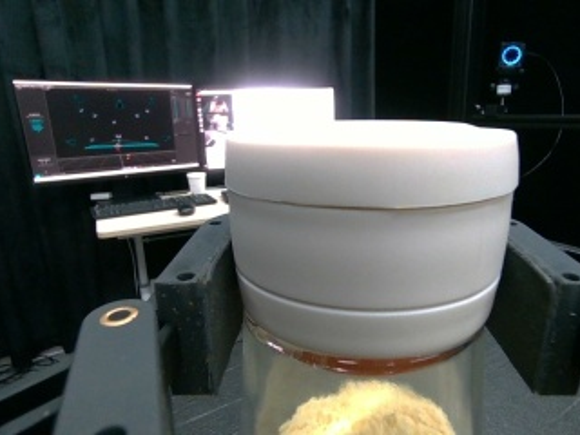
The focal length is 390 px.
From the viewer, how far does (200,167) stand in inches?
80.47

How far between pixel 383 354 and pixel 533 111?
4.413ft

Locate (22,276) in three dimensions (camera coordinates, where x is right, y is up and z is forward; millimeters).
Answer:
(-1256, -278, 1940)

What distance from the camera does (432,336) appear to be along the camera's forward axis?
0.07 meters

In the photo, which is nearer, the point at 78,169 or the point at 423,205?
the point at 423,205

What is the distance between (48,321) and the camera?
79.65 inches

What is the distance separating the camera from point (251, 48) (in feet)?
7.20

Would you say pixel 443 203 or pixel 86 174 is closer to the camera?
pixel 443 203

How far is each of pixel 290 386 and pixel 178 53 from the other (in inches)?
89.28

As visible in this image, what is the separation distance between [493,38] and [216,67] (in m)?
1.45

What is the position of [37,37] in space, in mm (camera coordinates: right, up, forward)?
(-1117, 800, 1822)

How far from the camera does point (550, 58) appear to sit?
3.512ft

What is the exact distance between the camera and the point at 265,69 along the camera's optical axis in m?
2.25

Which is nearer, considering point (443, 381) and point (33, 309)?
point (443, 381)

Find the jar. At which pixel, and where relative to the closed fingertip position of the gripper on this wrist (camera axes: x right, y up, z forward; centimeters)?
[370,236], offset (-0.5, 0.5, -5.1)

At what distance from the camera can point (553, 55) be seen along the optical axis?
1058mm

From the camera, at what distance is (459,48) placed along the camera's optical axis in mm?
1160

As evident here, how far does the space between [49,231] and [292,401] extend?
2.18 meters
